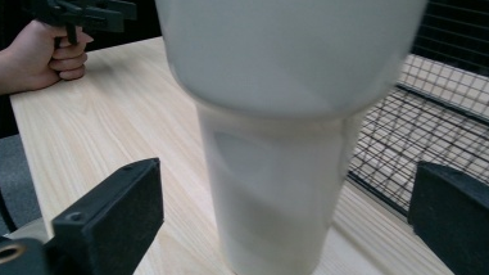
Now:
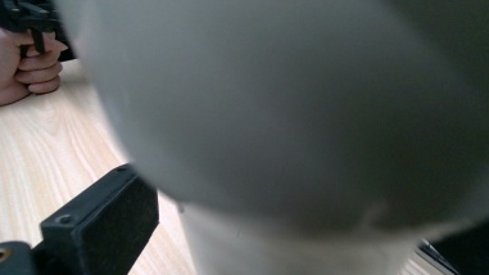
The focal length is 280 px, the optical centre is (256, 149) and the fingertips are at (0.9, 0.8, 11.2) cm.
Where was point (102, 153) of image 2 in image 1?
[125, 129]
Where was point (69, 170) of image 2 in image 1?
[101, 141]
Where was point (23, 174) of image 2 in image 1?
[64, 144]
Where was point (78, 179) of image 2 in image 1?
[109, 148]
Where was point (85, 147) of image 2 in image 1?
[111, 123]
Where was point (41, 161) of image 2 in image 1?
[77, 134]
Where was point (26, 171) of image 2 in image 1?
[66, 141]
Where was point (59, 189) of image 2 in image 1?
[95, 155]
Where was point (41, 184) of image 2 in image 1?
[79, 151]
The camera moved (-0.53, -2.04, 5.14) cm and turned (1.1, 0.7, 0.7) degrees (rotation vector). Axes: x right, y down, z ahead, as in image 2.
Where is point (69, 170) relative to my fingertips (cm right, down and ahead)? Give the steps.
Match in image 1: (101, 141)
Lens distortion: small
Without the rotation = (101, 141) rotated by (-1.1, -0.7, -0.7) degrees = (96, 148)
Parallax in x = 96 - 69 = 27 px
Pixels from centre = 96 - 256 = -160 px
Depth = (focal length · move right - pixels from centre · move ahead) / parallax = (280 · (-0.53) - (-160) · 5.14) / 27 = (-148.4 - (-822.4)) / 27 = 674 / 27 = 25.0 cm
Right of the camera ≈ -16.9 cm
Down from the camera ≈ 1.8 cm
Offset = (right, down, depth) - fingertips = (-16.9, 1.8, 25.0) - (0.9, 0.8, 11.2) = (-17.8, 1.0, 13.8) cm
Between the fingers? no
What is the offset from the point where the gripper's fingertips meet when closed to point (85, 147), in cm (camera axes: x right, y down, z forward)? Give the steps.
Match in image 1: (111, 123)
Lens distortion: small
Without the rotation = (111, 123) rotated by (-1.1, -0.7, -0.7) degrees = (107, 130)
Parallax in x = 107 - 85 = 22 px
Pixels from centre = 107 - 256 = -149 px
Depth = (focal length · move right - pixels from centre · move ahead) / parallax = (280 · (-0.53) - (-149) · 5.14) / 22 = (-148.4 - (-765.86)) / 22 = 617.46 / 22 = 28.1 cm
Right of the camera ≈ -17.4 cm
Down from the camera ≈ -0.3 cm
Offset = (right, down, depth) - fingertips = (-17.4, -0.3, 28.1) - (0.9, 0.8, 11.2) = (-18.3, -1.1, 16.9) cm
Between the fingers? no
